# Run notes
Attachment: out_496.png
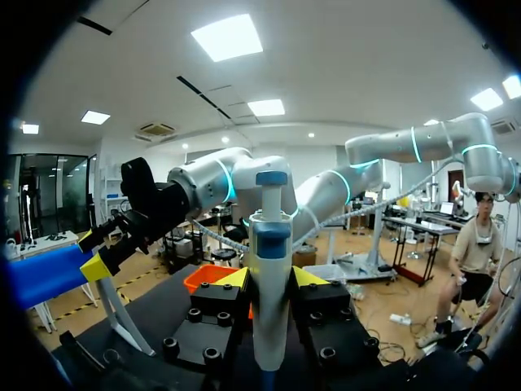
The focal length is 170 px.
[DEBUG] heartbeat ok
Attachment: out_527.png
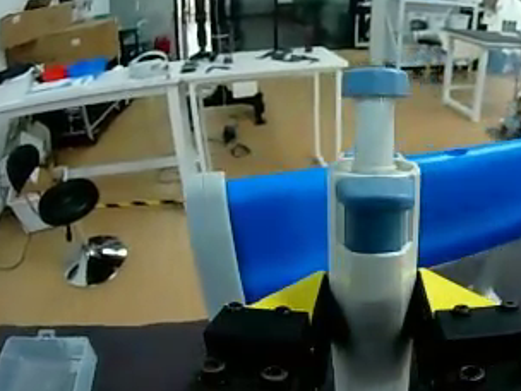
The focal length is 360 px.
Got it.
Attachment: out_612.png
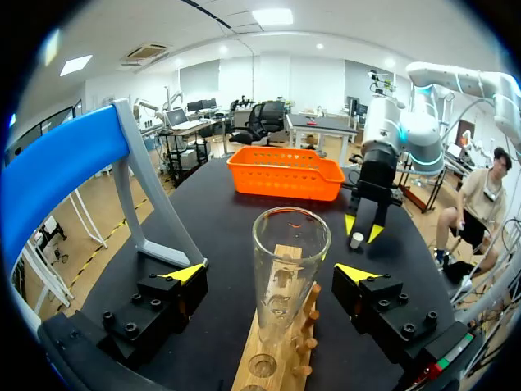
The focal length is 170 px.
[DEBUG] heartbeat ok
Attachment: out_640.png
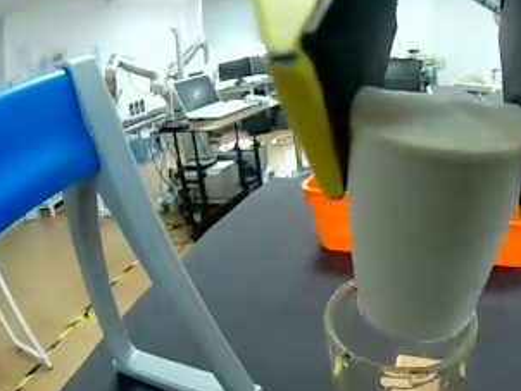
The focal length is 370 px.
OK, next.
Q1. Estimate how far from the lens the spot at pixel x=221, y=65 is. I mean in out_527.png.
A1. 5.5 feet

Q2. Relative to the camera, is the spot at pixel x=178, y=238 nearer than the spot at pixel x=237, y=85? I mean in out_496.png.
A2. No

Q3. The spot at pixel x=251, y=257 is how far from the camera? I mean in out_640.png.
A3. 1.6 feet

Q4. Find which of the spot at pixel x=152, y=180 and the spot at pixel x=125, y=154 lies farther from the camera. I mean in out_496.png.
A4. The spot at pixel x=125, y=154

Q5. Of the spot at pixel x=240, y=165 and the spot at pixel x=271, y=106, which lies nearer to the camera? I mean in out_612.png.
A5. The spot at pixel x=240, y=165

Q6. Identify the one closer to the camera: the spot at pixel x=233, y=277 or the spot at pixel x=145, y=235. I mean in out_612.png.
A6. The spot at pixel x=233, y=277

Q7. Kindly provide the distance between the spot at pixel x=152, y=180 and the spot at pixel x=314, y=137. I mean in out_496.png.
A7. 15.4 feet

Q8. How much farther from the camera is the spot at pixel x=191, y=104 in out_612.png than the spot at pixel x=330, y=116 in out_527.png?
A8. 6.1 feet

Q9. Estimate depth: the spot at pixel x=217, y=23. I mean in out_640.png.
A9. 19.3 feet

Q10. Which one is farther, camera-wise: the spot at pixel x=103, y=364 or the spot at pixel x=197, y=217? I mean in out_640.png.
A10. The spot at pixel x=197, y=217

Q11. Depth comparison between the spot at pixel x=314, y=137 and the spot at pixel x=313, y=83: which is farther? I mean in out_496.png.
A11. The spot at pixel x=314, y=137

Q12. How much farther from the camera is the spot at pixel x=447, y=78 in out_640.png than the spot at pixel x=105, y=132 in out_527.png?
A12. 4.2 feet

